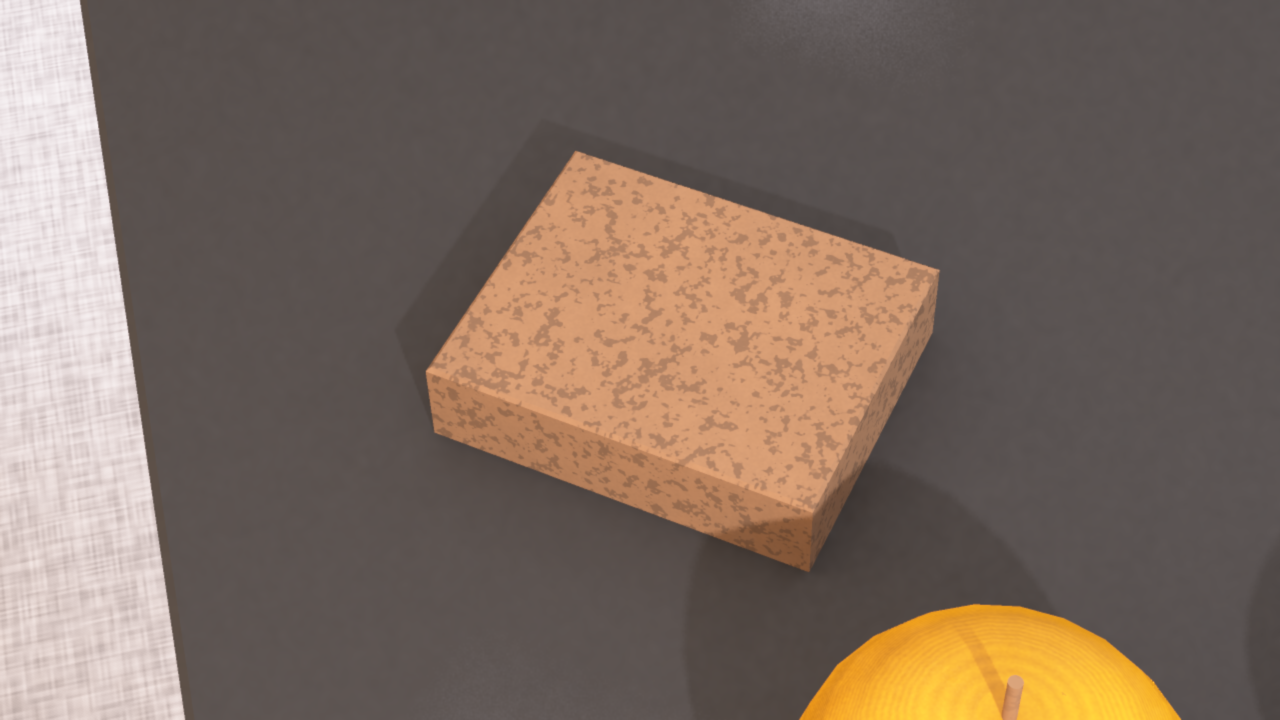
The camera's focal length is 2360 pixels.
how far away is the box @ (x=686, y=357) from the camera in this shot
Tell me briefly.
47.9 centimetres.
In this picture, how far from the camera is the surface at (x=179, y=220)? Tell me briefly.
Depth: 53.6 centimetres.
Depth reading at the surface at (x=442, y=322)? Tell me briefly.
51.5 centimetres.
